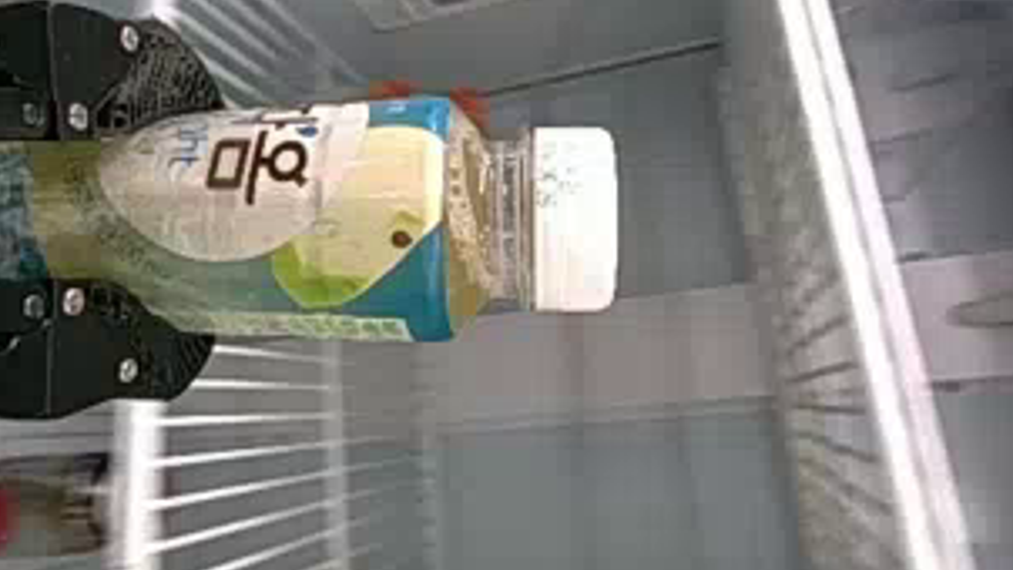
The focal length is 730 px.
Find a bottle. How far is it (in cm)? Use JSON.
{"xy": [323, 219], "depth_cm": 14.1}
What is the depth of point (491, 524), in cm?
58.6
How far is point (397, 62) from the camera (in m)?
0.58
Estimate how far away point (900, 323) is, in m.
0.22
